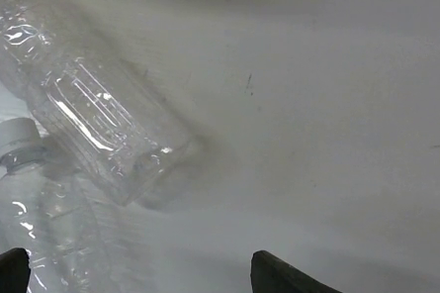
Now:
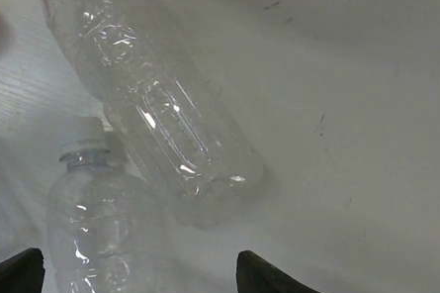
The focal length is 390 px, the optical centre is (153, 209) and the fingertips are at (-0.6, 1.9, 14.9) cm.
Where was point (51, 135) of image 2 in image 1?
out of view
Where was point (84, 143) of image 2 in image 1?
[15, 143]
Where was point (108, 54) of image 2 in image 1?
[16, 54]
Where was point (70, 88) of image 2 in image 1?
[6, 98]
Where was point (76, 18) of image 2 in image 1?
out of view
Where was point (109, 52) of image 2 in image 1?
[16, 52]
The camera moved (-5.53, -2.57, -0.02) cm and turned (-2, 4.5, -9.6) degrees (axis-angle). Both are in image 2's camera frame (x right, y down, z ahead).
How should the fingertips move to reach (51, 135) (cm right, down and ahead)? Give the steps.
In image 1: out of view, so can't triangulate
Depth ≈ 27.8 cm
Right of the camera = (x − centre x) × depth ÷ focal length = (51 − 153) × 27.8 ÷ 390 = -7.3 cm
Down from the camera = (y − centre y) × depth ÷ focal length = (135 − 209) × 27.8 ÷ 390 = -5.3 cm
From the fingertips = (right, down, depth) − fingertips = (-7.3, -5.3, 27.8) − (-0.6, 1.9, 14.9) = (-6.7, -7.2, 12.9) cm
Between the fingers? no
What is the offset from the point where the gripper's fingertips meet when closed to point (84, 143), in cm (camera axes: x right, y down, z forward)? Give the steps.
In image 1: (15, 143)
Lens distortion: small
Without the rotation = (15, 143) rotated by (2, -4.5, 9.6) degrees = (-7, 101)
Disparity in x = -7 − 84 = -91 px
Pixels from centre = -7 − 153 = -160 px
Depth = (focal length × move right − pixels from centre × move ahead) ÷ disparity = (390 × (-5.53) − (-160) × (-0.02)) ÷ (-91) = (-2156.7 − 3.2) ÷ (-91) = -2159.9 ÷ (-91) = 23.7 cm
Right of the camera = (x − centre x) × depth ÷ focal length = (84 − 153) × 23.7 ÷ 390 = -4.2 cm
Down from the camera = (y − centre y) × depth ÷ focal length = (143 − 209) × 23.7 ÷ 390 = -4.0 cm
From the fingertips = (right, down, depth) − fingertips = (-4.2, -4.0, 23.7) − (-0.6, 1.9, 14.9) = (-3.6, -5.9, 8.8) cm
Between the fingers? no
